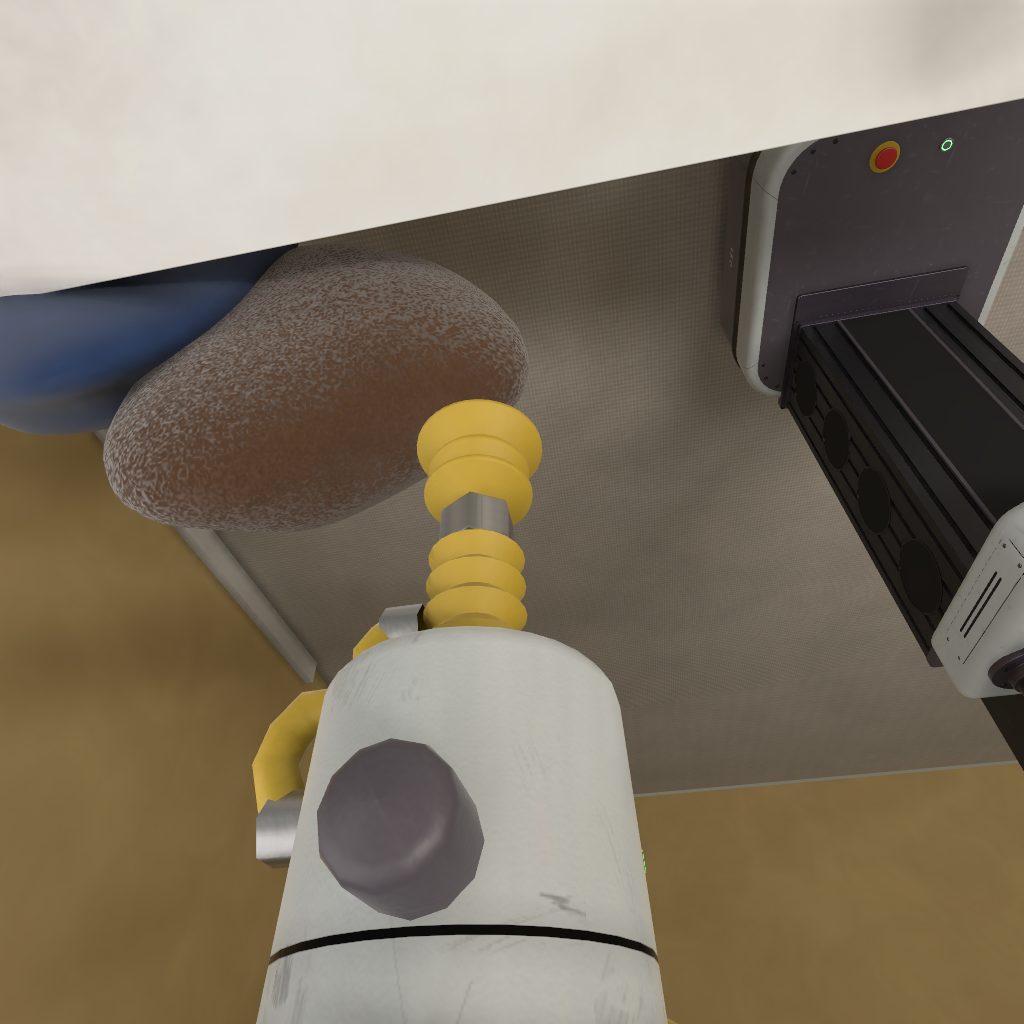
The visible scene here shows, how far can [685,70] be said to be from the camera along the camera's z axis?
0.54 meters

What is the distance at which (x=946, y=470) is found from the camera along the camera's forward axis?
3.070 feet

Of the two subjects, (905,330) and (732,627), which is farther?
(732,627)

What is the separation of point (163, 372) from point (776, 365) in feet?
3.81

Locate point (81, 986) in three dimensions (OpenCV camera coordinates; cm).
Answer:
(-93.9, 103.5, 135.3)

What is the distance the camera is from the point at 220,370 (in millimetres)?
638

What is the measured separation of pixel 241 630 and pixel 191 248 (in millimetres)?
1768

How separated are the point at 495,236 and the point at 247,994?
2.29 m

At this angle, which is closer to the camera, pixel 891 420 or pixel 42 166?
pixel 42 166

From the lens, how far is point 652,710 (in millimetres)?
3001

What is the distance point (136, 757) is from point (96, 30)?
1.62m

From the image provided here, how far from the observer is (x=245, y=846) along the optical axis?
200.2 centimetres

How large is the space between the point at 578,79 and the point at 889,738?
372.5 cm

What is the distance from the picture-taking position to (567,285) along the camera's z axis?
1451 millimetres

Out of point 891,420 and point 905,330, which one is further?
point 905,330

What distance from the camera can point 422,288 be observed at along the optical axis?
2.308 feet

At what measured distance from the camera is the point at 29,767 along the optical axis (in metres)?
1.31

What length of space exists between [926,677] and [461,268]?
2.78 meters

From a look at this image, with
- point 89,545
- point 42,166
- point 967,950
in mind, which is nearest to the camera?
point 42,166

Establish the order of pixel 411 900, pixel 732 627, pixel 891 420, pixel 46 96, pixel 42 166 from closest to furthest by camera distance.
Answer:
1. pixel 411 900
2. pixel 46 96
3. pixel 42 166
4. pixel 891 420
5. pixel 732 627

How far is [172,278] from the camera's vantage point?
0.71 metres

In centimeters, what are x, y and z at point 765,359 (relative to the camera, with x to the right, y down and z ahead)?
(53.8, -32.4, 131.7)

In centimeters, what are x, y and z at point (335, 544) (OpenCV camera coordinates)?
(-59.2, 10.9, 208.3)
